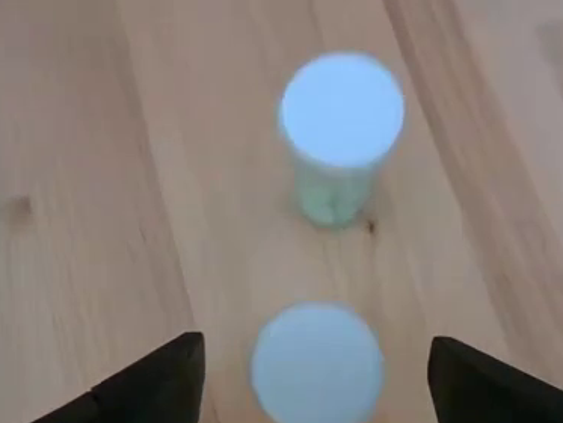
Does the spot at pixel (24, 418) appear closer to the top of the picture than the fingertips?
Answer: No
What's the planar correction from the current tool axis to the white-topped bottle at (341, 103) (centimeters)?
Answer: Right by 0.4 centimeters, then up by 5.4 centimeters
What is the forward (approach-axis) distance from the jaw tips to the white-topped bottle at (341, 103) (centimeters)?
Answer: About 1.6 centimeters
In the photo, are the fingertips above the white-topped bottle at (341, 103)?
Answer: No
